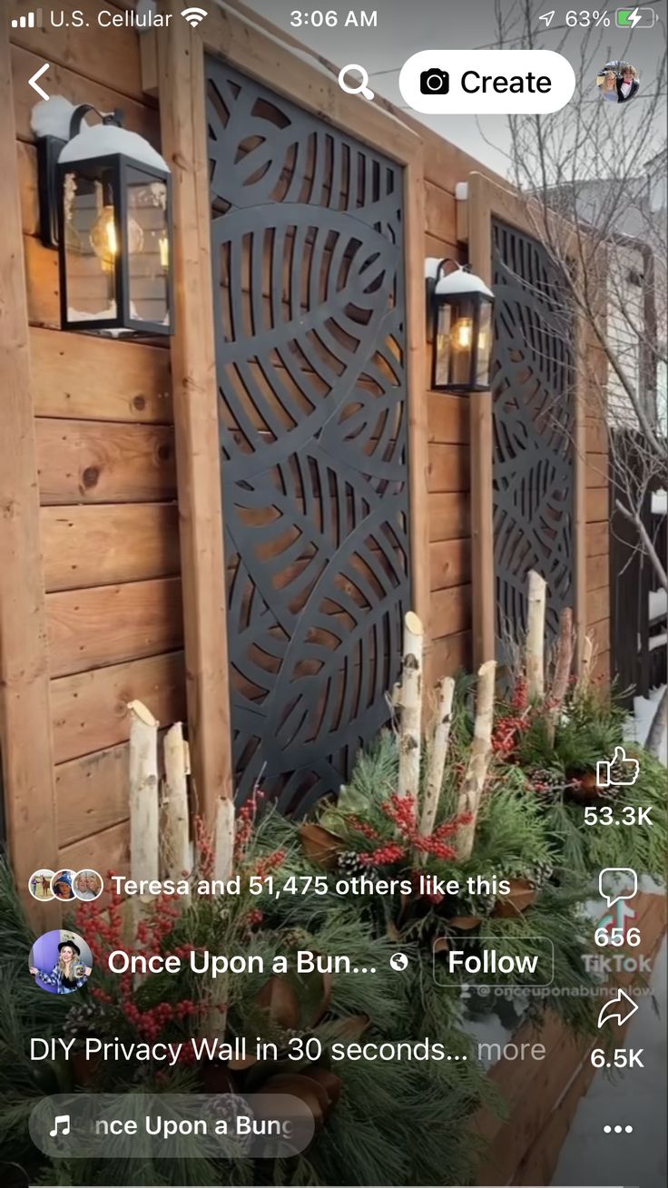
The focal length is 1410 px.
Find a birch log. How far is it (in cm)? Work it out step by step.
Pixel: (221, 872)
Opposite edges: (217, 1036), (226, 796)
Size in pixels = sqrt((226 - 217)^2 + (1036 - 796)^2) = 240 px
Real size ≈ 38.5 cm
Depth = focal length * real size / size in pixels = 1410 * 38.5 / 240 = 226.2 cm
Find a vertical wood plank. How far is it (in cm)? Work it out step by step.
Pixel: (194, 410)
Opposite edges: (170, 0), (211, 826)
Size in pixels = sqrt((211 - 170)^2 + (826 - 0)^2) = 827 px
Real size ≈ 146.6 cm
Depth = focal length * real size / size in pixels = 1410 * 146.6 / 827 = 249.9 cm
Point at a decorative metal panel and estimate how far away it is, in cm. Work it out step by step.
Pixel: (308, 433)
Opposite edges: (284, 100), (319, 795)
Size in pixels = sqrt((319 - 284)^2 + (795 - 100)^2) = 696 px
Real size ≈ 133.7 cm
Depth = focal length * real size / size in pixels = 1410 * 133.7 / 696 = 270.9 cm
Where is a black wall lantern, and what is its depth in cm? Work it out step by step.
Pixel: (107, 227)
Opposite edges: (85, 103), (129, 334)
Size in pixels = sqrt((129 - 85)^2 + (334 - 103)^2) = 235 px
Real size ≈ 37.7 cm
Depth = focal length * real size / size in pixels = 1410 * 37.7 / 235 = 226.2 cm
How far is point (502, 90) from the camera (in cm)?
200.3
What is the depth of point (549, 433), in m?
2.417
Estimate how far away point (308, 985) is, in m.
2.122
